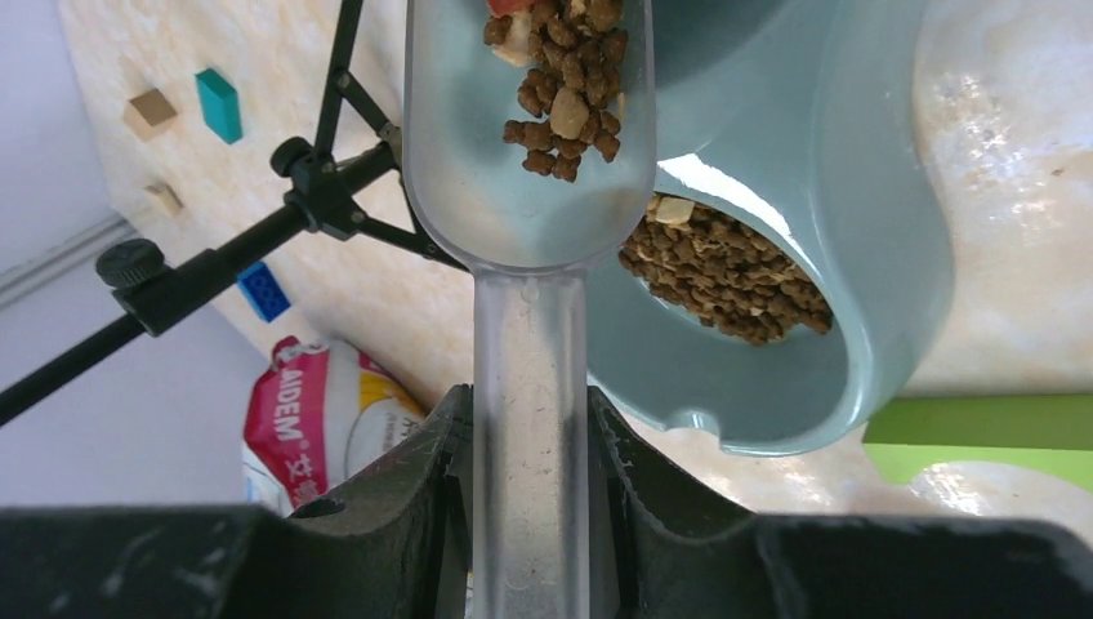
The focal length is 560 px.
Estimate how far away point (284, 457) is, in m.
0.465
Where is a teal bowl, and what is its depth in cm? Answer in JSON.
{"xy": [784, 84], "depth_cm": 12.6}
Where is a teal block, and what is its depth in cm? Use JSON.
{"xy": [218, 96], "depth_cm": 37.9}
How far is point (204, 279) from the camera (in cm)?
22.9
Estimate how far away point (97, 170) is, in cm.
71.7
